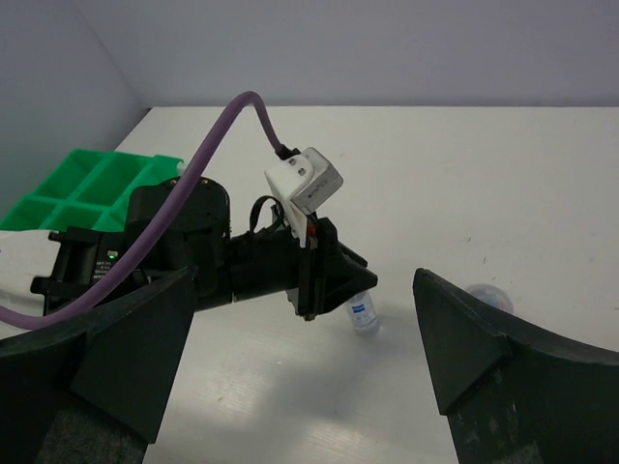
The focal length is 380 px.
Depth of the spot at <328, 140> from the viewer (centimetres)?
72.3 cm
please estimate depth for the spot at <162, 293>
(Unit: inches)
4.7 in
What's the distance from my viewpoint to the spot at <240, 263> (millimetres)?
311 mm
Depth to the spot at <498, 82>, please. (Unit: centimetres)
64.5 cm
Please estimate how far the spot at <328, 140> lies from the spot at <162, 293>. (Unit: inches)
25.1 in
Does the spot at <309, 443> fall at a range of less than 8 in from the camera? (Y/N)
N
